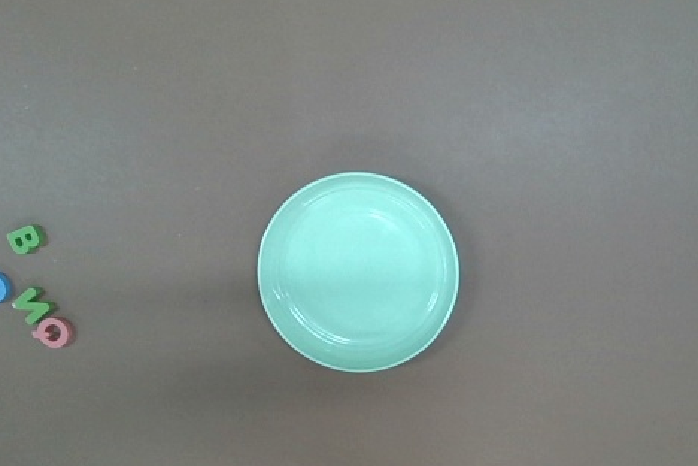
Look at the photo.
The span of the mint green plate from edge to edge is 19.7 centimetres.
The distance from the camera to the mint green plate is 58.6 centimetres.
